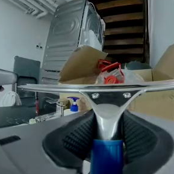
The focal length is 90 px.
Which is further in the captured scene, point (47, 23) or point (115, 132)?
point (47, 23)

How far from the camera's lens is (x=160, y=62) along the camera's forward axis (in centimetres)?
49.8

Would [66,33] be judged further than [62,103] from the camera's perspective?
Yes

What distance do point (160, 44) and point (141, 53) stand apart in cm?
101.1

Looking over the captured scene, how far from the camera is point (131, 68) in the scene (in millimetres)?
1048

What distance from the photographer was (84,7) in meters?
0.691

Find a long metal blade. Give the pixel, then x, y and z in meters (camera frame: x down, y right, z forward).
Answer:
(120, 86), at (0.000, 0.045, 0.120)

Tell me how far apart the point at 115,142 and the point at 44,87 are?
14.2cm

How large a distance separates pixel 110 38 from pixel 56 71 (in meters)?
1.573

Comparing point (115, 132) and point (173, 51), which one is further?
point (173, 51)

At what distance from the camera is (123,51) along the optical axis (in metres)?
1.907

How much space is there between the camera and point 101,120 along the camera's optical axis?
0.090 m

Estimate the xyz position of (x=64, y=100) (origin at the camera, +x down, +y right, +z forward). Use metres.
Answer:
(0.061, -0.104, 0.428)

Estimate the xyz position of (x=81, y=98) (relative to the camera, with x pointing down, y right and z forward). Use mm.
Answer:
(50, -23, 390)

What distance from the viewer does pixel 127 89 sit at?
0.110 m

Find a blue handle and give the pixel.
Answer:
[105, 167]

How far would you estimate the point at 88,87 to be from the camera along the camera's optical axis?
0.137 m

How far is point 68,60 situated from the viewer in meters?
0.423

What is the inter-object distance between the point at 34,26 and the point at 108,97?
2767 millimetres
